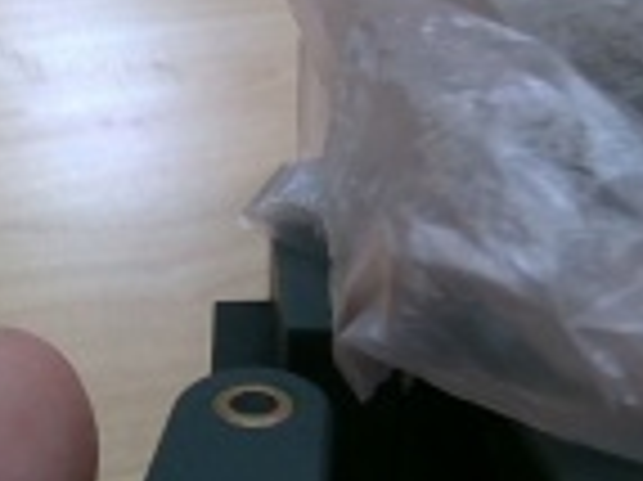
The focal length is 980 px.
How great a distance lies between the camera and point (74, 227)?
0.985 feet

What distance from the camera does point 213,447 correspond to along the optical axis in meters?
0.07

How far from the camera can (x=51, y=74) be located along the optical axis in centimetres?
36.0

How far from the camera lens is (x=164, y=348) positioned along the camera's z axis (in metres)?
0.27

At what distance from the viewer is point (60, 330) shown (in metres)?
0.27

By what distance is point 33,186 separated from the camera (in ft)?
1.02

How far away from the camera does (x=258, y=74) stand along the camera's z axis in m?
0.38

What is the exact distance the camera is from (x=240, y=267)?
297mm
